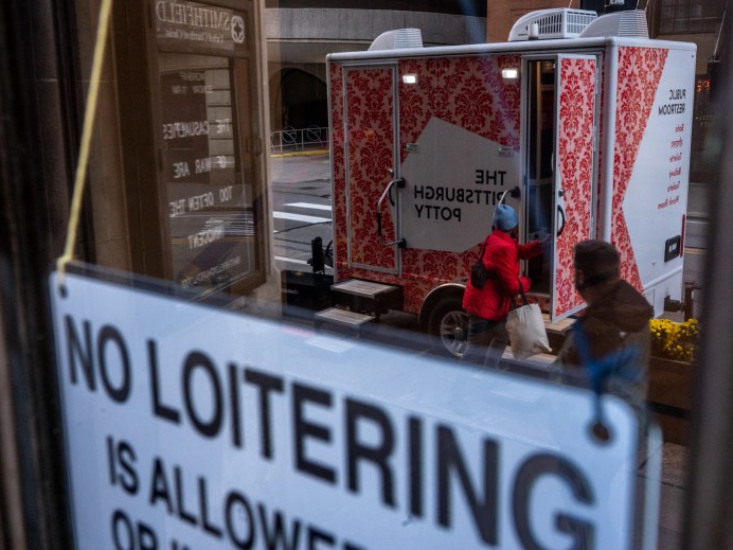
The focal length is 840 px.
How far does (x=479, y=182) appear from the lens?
21.5 feet

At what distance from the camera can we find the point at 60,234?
189 centimetres

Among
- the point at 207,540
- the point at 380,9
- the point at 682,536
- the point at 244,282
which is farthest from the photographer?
the point at 380,9

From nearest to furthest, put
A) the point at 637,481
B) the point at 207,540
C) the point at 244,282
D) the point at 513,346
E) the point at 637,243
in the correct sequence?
the point at 637,481 → the point at 207,540 → the point at 244,282 → the point at 513,346 → the point at 637,243

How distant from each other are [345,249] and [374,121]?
1.28m

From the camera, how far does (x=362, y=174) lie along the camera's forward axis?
24.7ft

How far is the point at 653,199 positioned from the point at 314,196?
12.5m

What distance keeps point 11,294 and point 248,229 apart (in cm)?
176

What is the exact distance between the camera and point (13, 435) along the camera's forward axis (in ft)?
6.02

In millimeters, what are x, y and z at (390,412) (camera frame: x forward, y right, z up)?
(1312, 37, -216)

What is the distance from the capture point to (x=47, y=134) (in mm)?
1837

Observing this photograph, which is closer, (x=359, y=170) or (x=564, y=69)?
(x=564, y=69)

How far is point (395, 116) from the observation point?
23.2 feet

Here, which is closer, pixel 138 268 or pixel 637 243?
pixel 138 268

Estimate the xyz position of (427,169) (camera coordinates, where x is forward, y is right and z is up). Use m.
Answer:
(6.92, 0.50, 0.88)

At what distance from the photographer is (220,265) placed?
3.28m

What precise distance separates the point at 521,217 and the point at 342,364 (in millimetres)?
4991

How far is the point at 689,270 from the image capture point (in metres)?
8.57

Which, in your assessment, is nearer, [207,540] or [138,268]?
[207,540]

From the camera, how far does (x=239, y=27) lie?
10.6 feet

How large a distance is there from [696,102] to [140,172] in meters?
5.72

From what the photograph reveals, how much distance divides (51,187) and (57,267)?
178 millimetres

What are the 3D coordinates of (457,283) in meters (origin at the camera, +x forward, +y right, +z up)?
(6.87, 0.75, -0.07)
